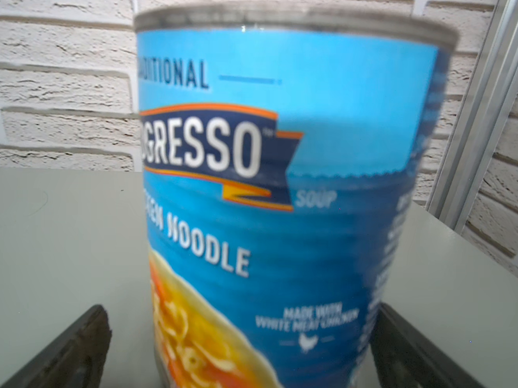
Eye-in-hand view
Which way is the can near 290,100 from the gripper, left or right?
Right, no doubt.
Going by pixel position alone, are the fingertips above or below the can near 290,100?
The fingertips appear below the can near 290,100 in the photo.
